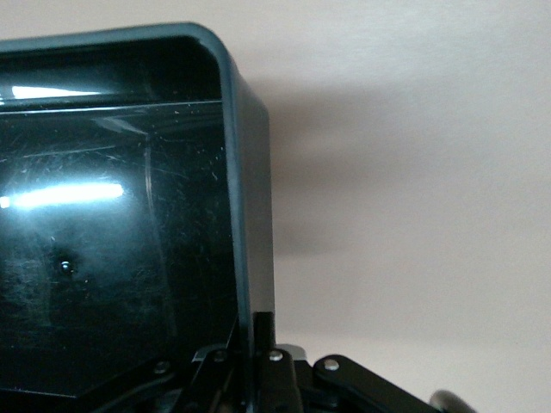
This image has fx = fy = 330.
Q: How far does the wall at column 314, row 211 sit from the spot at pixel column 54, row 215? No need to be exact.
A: 0.19 meters.
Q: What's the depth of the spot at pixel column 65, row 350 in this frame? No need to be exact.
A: 0.24 meters.
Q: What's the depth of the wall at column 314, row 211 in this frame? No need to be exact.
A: 0.29 meters.
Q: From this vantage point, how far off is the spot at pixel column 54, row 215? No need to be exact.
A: 0.22 meters.
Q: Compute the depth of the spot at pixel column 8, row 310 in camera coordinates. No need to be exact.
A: 0.24 meters.
